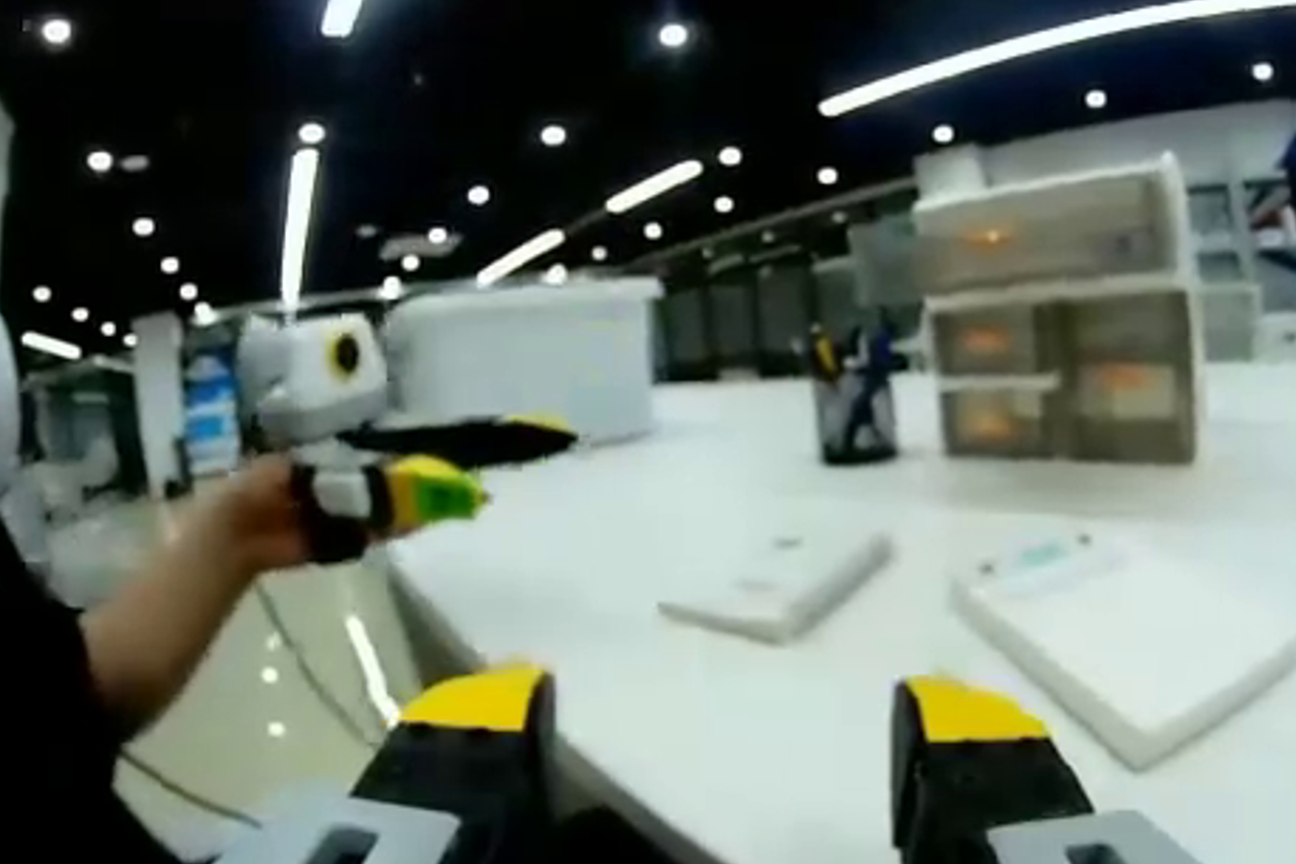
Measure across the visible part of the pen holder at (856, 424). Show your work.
Physical size ≈ 7.7 cm
Edge pixels: (816, 421), (894, 411)
Size in the image = √((894 - 816)² + (421 - 411)²) = 79 px
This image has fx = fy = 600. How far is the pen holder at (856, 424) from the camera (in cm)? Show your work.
Depth = focal length · physical size / size in the image = 600 · 7.7 / 79 = 58.5 cm
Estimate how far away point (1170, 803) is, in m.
0.101
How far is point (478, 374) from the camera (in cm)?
74.1
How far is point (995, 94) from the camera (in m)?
4.311
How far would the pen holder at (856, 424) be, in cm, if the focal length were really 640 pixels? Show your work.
Depth = focal length · physical size / size in the image = 640 · 7.7 / 79 = 62.4 cm
